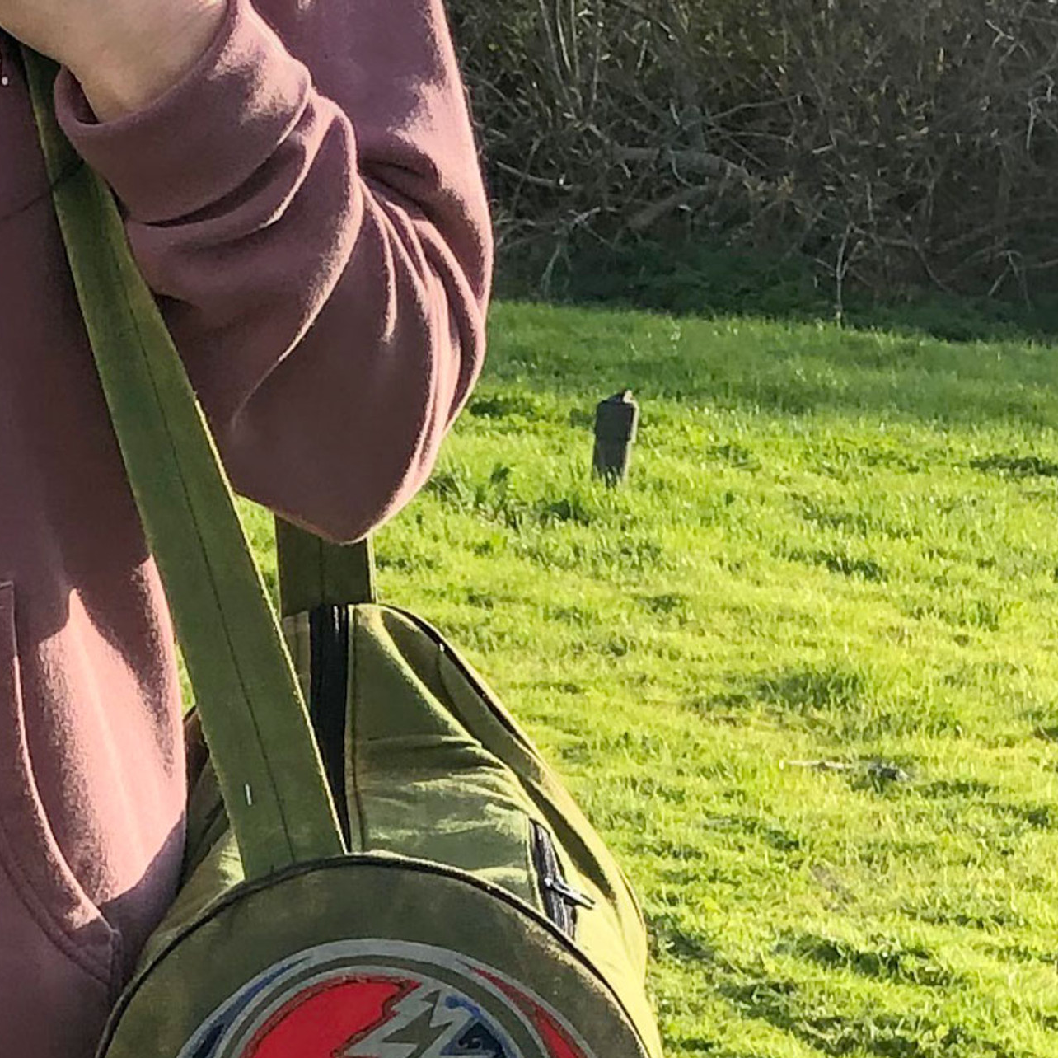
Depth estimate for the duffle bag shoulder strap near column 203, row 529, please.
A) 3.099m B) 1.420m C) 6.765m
B)

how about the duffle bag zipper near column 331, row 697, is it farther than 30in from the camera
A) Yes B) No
A)

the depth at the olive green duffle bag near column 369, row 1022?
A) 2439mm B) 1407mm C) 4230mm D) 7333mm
B)

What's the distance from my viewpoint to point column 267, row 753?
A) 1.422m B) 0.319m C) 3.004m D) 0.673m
A)

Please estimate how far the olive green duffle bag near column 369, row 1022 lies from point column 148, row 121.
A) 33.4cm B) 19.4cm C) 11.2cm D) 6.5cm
A)

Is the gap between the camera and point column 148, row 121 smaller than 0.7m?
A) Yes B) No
B)

